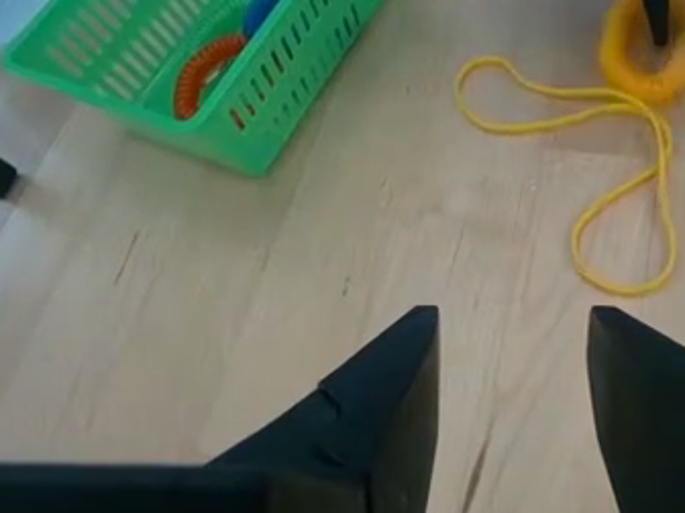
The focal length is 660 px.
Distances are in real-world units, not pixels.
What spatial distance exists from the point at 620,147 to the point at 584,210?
30 mm

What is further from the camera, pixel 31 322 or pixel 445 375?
pixel 31 322

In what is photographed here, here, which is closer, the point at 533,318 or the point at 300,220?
the point at 533,318

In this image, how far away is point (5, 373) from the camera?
28.9 centimetres

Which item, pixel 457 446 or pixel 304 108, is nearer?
pixel 457 446

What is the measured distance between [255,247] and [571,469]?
14.6 cm

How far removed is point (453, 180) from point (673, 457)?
18.9 centimetres

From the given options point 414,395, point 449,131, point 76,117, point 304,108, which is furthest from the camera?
point 76,117

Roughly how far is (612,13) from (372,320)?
15.8cm

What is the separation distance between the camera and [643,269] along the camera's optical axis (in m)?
0.21

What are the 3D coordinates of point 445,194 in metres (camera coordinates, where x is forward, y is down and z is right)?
(0.250, -0.024, 0.040)

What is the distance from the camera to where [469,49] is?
0.28 meters

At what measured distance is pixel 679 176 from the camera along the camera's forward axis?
0.22m

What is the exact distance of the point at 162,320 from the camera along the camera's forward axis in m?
0.27

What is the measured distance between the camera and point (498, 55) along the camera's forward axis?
27.0cm

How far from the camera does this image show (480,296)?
0.23 metres

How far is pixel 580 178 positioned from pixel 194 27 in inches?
8.28

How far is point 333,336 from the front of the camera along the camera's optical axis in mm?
241

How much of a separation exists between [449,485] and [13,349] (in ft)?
0.62

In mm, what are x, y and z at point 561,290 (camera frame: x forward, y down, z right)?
(217, 12, 75)

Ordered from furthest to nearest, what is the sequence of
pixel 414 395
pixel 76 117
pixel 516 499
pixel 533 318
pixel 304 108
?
1. pixel 76 117
2. pixel 304 108
3. pixel 533 318
4. pixel 516 499
5. pixel 414 395

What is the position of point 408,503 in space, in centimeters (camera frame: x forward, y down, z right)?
(7.8, 2.9, 0.8)

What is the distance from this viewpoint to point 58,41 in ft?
0.97
